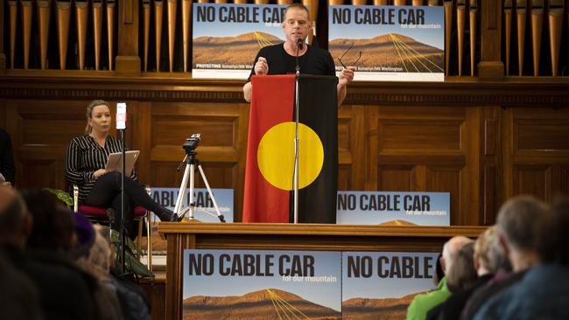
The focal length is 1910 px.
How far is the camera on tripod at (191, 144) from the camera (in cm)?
1344.5
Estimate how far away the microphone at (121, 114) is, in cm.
1204.7
